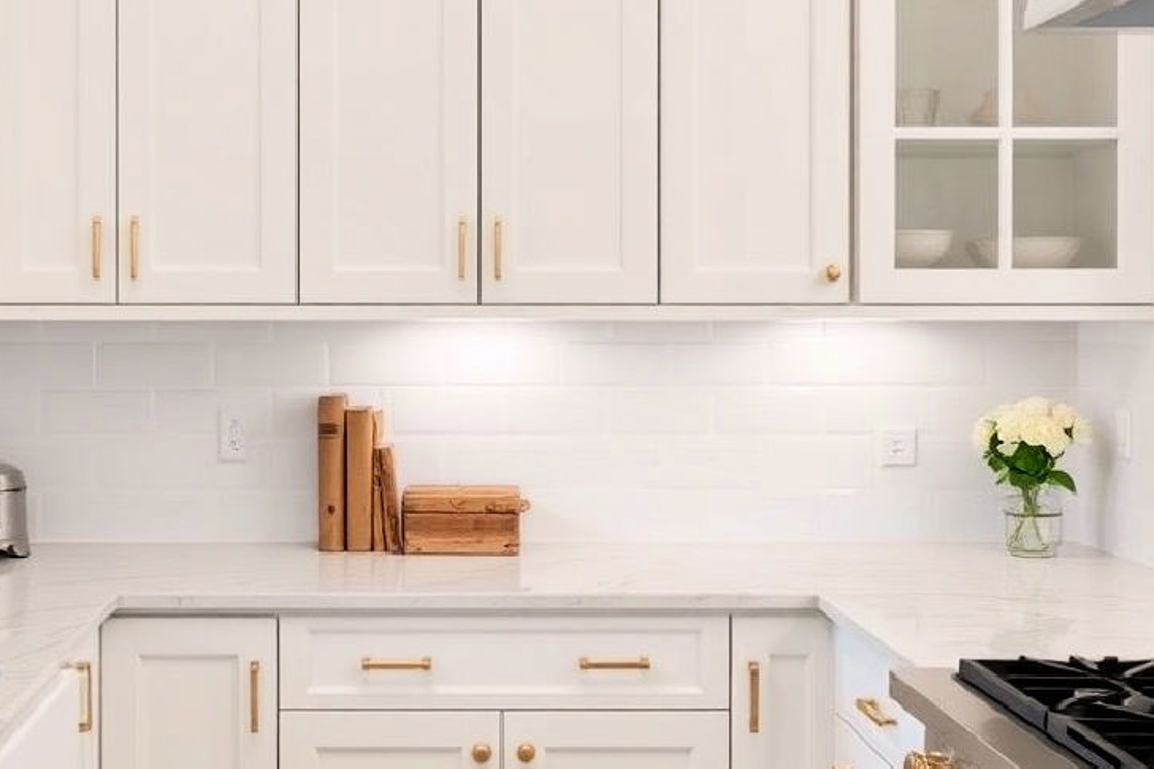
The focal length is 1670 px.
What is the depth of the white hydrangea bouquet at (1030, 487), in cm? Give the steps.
Opposite edges: (1029, 398), (1029, 556)
True size: about 29.2 cm
Apparent size = 556 - 398 = 158 px
Depth = focal length * true size / apparent size = 1670 * 29.2 / 158 = 308.6 cm
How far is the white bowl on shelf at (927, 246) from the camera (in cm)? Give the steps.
Opposite edges: (894, 249), (951, 249)
True size: about 10.3 cm
Apparent size = 951 - 894 = 57 px
Depth = focal length * true size / apparent size = 1670 * 10.3 / 57 = 301.8 cm
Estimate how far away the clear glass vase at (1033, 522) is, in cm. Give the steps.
Opposite edges: (1034, 485), (1034, 558)
True size: about 13.6 cm
Apparent size = 558 - 485 = 73 px
Depth = focal length * true size / apparent size = 1670 * 13.6 / 73 = 311.1 cm
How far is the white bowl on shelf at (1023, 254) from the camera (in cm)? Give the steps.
Opposite edges: (968, 252), (1081, 252)
True size: about 20.4 cm
Apparent size = 1081 - 968 = 113 px
Depth = focal length * true size / apparent size = 1670 * 20.4 / 113 = 301.5 cm
